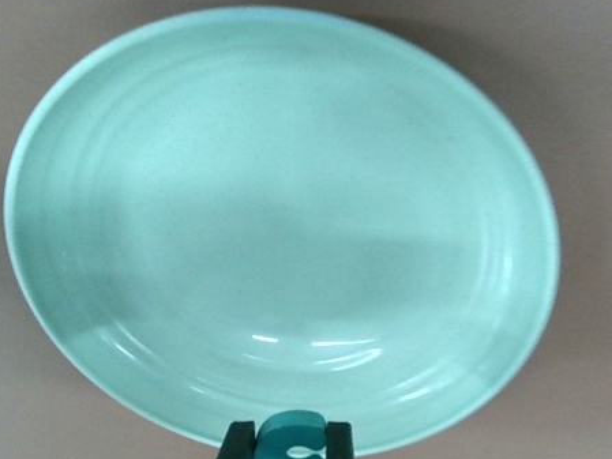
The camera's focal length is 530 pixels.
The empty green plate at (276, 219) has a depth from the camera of 21 centimetres.
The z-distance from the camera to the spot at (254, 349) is 24 centimetres.
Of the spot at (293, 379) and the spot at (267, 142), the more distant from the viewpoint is the spot at (293, 379).
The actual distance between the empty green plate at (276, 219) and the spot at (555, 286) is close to 10 centimetres.
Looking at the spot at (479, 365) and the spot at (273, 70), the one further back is the spot at (479, 365).
